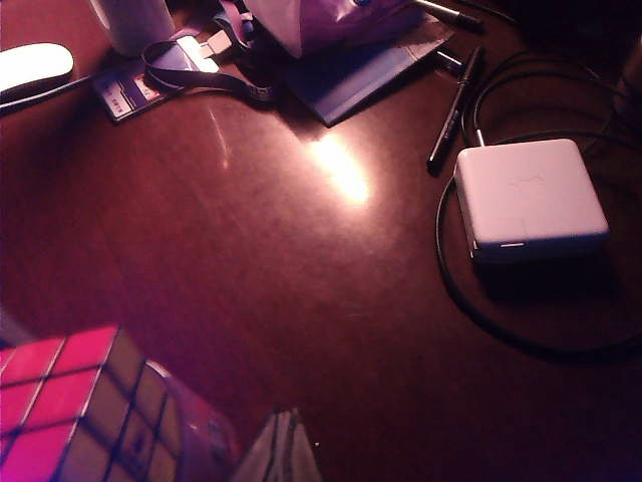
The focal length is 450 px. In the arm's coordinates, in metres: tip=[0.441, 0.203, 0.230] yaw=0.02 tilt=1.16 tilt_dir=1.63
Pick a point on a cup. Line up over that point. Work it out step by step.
Cup: pixel (134, 24)
Going straight down, the gripper lands: below the image
Gap right in the image ≈ -0.188 m
Gap up in the image ≈ 0.374 m
Image right, in the arm's axes = (cos(yaw), sin(yaw)) = (cos(0.02), sin(0.02)) = (1.000, 0.020)
Image up, in the arm's axes = (-sin(yaw), cos(yaw)) = (-0.020, 1.000)
Move = gap right · image right + gap up · image up = -0.188 · (1.000, 0.020) + 0.374 · (-0.020, 1.000) = (-0.195, 0.370) m
New position = tip + move = (0.441, 0.203) + (-0.195, 0.370) = (0.246, 0.573) m
Distance to move = √((-0.195)² + 0.370²) = 0.418 m
Lined up already (within 0.02 m)? 0.418 ≥ 0.02, so no
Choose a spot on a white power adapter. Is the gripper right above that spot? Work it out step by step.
White power adapter: pixel (529, 203)
Going straight down, the gripper lands: below the image
Gap right in the image ≈ 0.121 m
Gap up in the image ≈ 0.163 m
Image right, in the arm's axes = (cos(yaw), sin(yaw)) = (cos(0.02), sin(0.02)) = (1.000, 0.020)
Image up, in the arm's axes = (-sin(yaw), cos(yaw)) = (-0.020, 1.000)
Move = gap right · image right + gap up · image up = 0.121 · (1.000, 0.020) + 0.163 · (-0.020, 1.000) = (0.118, 0.165) m
New position = tip + move = (0.441, 0.203) + (0.118, 0.165) = (0.559, 0.368) m
Distance to move = √(0.118² + 0.165²) = 0.203 m
Lined up (within 0.02 m)? 0.203 ≥ 0.02, so no
